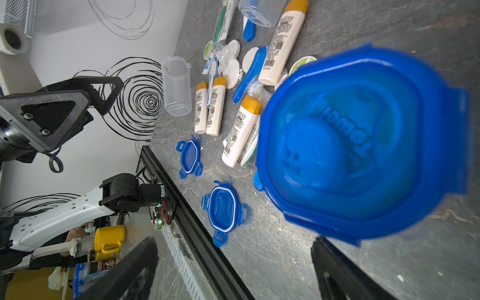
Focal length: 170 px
Along the approach axis, how far is the tan cap seen at (202, 85) ahead of the jaws? A rough figure will do.
Answer:
About 37 centimetres.
Would moving the gripper 50 centimetres in its pointing direction leave it still before the bottle seen at (290, 22)?
Answer:
No.
up or down in the picture so the gripper points at the bottle seen at (290, 22)
Answer:
Up.
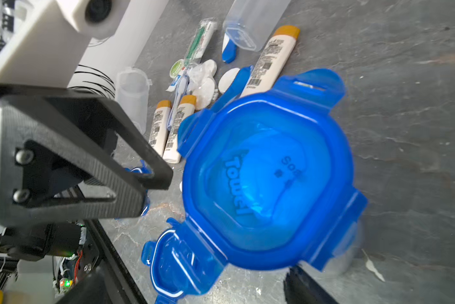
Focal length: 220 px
up or down in the picture so the gripper points at the blue four-tab plastic lid
Answer:
Up.
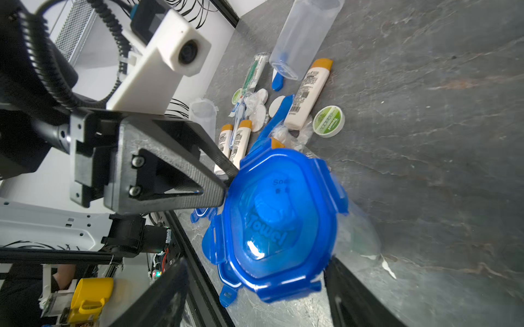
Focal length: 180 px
up or down in the picture so the gripper points at the lid seen at (330, 119)
Answer:
Up.
